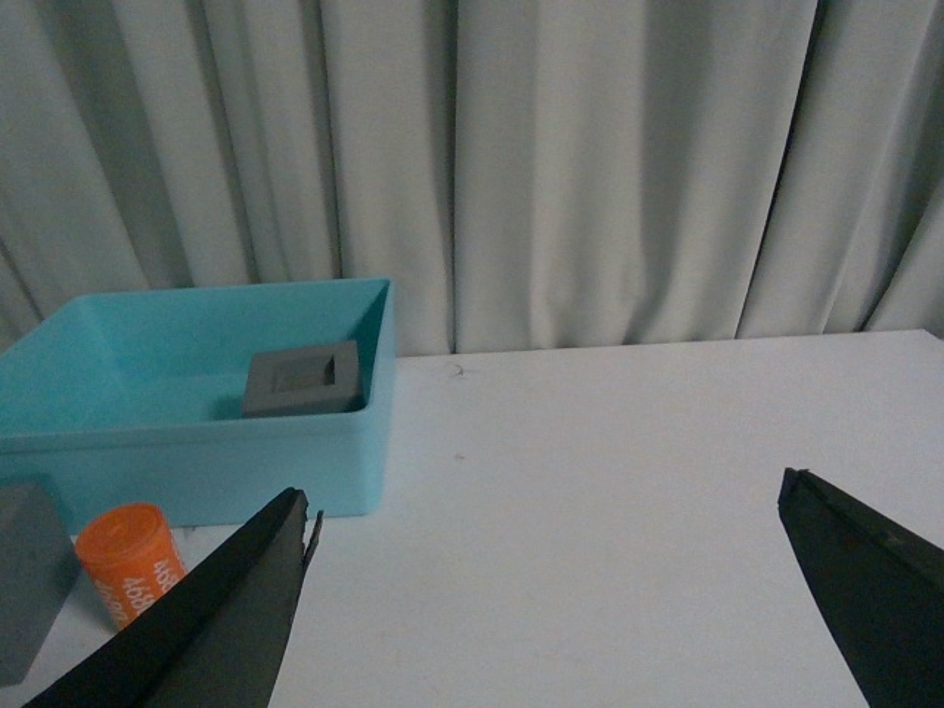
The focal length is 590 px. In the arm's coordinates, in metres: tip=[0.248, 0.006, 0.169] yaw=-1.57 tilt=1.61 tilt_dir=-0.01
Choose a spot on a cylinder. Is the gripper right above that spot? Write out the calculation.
Cylinder: at (129, 559)
Going straight down, the gripper lands: below the picture
Gap right in the picture ≈ -0.205 m
Gap up in the picture ≈ 0.158 m
Picture right, in the arm's axes = (cos(yaw), sin(yaw)) = (cos(-1.57), sin(-1.57)) = (0.001, -1.000)
Picture up, in the arm's axes = (-sin(yaw), cos(yaw)) = (1.000, 0.001)
Move = gap right × picture right + gap up × picture up = -0.205 × (0.001, -1.000) + 0.158 × (1.000, 0.001) = (0.158, 0.205) m
New position = tip + move = (0.248, 0.006) + (0.158, 0.205) = (0.406, 0.211) m
Distance to move = √(0.158² + 0.205²) = 0.259 m
Lined up (within 0.02 m)? 0.259 ≥ 0.02, so no
